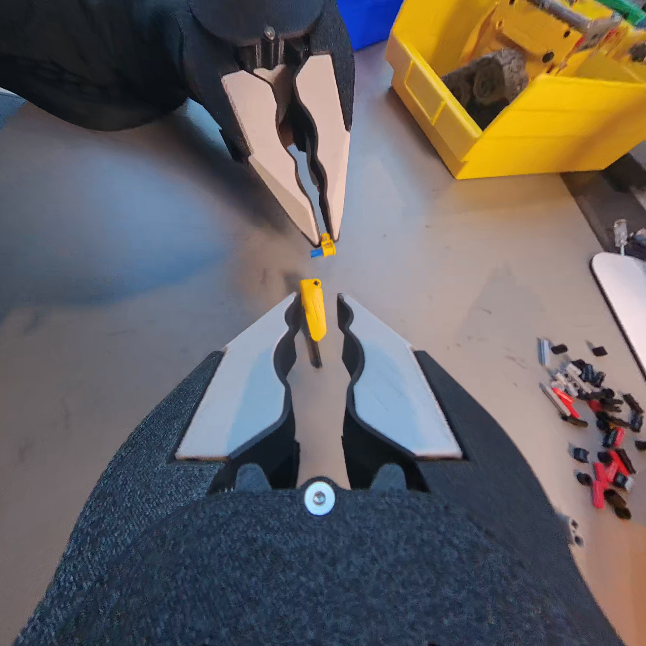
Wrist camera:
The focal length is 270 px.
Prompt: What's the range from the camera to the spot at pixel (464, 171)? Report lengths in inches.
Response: about 11.6 in

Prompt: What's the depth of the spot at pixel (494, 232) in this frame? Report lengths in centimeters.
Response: about 28.0 cm

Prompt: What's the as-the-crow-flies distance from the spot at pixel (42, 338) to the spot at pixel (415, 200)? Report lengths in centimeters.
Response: about 31.5 cm

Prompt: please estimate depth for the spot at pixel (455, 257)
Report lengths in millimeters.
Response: about 253 mm

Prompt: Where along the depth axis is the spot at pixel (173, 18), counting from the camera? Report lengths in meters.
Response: about 0.191 m

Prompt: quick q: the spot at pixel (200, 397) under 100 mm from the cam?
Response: yep

